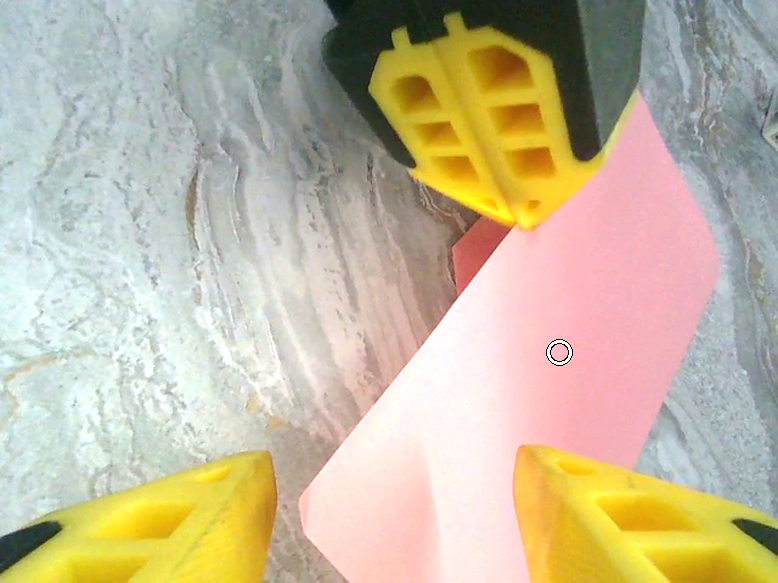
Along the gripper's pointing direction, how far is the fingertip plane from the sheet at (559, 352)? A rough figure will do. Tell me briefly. 0.04 m from the fingertips.
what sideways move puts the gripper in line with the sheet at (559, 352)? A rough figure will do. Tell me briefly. Approximately 0.05 m right.
